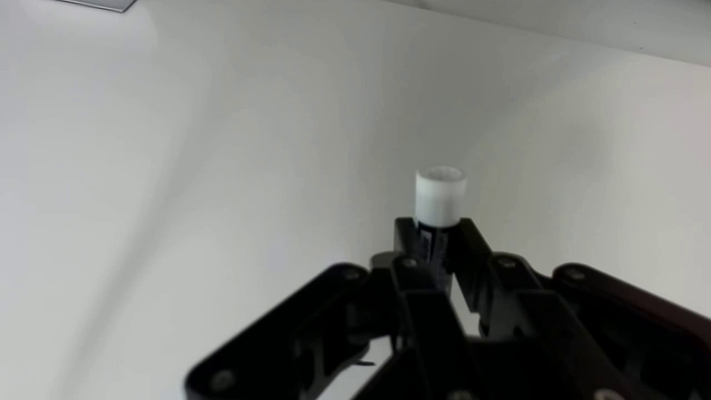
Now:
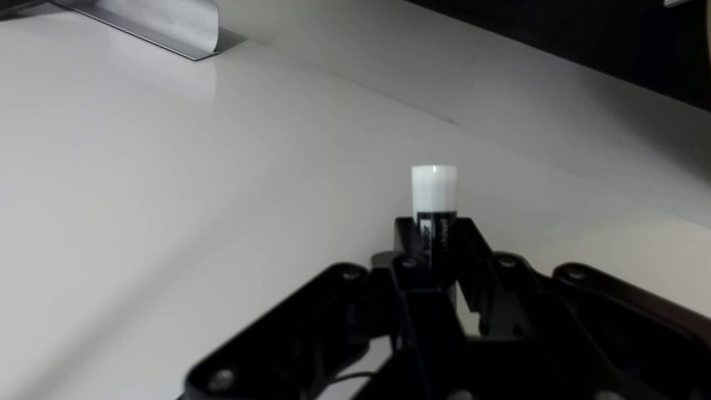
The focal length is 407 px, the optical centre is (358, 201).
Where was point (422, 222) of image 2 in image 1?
moved
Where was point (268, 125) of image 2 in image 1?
[226, 75]
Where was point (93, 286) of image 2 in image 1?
[130, 303]
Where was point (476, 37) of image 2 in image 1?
out of view
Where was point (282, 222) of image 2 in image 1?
[272, 188]
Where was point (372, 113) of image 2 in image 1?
[329, 21]
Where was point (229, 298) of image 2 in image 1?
[247, 280]
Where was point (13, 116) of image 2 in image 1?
out of view
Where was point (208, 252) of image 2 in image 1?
[215, 240]
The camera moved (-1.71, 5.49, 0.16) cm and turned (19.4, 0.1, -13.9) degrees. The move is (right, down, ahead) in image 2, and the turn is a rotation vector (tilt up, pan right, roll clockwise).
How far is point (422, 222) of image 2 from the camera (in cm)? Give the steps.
Match in image 1: it moved, so can't triangulate
Estimated depth: about 15.2 cm
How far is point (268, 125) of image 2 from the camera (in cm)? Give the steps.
Match in image 1: (226, 75)
Lens distortion: small
With the camera's turn undone = (226, 75) rotated by (-19.4, -0.1, 13.9) degrees = (249, 189)
Disparity in y = 189 - 125 = 64 px
Pixels from centre = 189 - 201 = -12 px
Depth = (focal length * move down - pixels from centre * move ahead) / disparity = (407 * 5.49 - (-12) * 0.16) / 64 = (2234.43 - (-1.92)) / 64 = 2236.35 / 64 = 34.9 cm
